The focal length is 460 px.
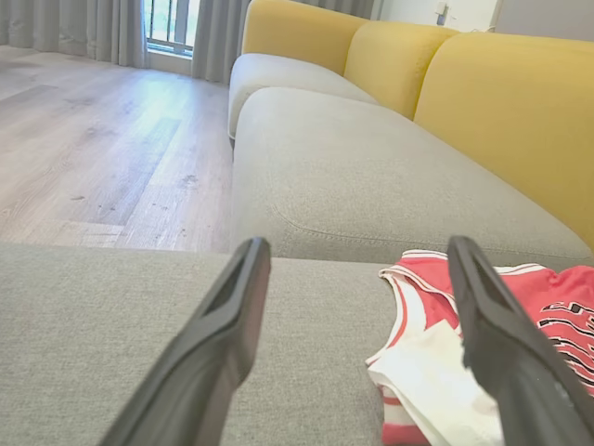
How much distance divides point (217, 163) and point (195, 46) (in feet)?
6.526

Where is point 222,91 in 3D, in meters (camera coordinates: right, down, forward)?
(-0.494, -0.889, 3.135)

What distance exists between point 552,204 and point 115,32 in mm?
3305

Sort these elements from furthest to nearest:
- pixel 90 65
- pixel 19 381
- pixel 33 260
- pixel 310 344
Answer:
pixel 90 65 → pixel 33 260 → pixel 310 344 → pixel 19 381

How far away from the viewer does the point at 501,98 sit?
3.611 feet

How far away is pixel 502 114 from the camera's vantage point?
1.079m

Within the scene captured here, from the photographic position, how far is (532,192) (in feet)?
3.045

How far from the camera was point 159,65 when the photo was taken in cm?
350.0

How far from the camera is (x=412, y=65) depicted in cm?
166.0

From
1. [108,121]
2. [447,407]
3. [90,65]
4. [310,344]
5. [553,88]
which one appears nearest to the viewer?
[447,407]

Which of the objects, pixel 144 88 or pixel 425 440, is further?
pixel 144 88

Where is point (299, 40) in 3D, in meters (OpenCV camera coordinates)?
(0.018, -1.062, 2.635)

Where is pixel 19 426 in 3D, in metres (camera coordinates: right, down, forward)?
(-0.126, 0.093, 0.221)

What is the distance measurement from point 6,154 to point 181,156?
0.548 metres

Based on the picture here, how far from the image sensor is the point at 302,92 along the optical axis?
1.437 m

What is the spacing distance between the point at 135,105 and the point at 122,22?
128.3 cm

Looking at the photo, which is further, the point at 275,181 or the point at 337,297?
the point at 275,181

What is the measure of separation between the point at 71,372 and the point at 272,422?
110 mm

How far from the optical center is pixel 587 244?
729 millimetres

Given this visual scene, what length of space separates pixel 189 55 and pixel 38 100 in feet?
5.362

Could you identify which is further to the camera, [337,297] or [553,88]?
[553,88]

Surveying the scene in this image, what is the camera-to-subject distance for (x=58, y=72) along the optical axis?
276.5cm

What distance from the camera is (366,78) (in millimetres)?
2201
